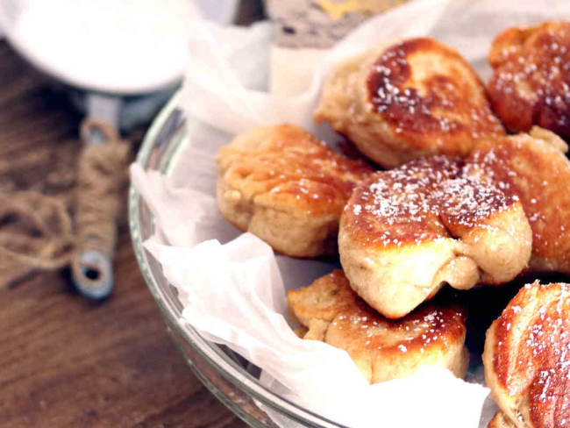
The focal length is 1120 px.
The range offset of the golden brown pastry near (x=409, y=103) beyond the surface at (x=244, y=346) is 5.5 centimeters.
The surface at (x=365, y=82) has a depth from the camera of 38.3 centimeters.
Measured from the camera, the surface at (x=312, y=13) is 48.1 centimeters away.
The vector from the golden brown pastry near (x=409, y=103) to the surface at (x=244, y=346) has a length of 10.8 centimeters.
The depth of the surface at (x=170, y=120) is 42.8 centimeters.
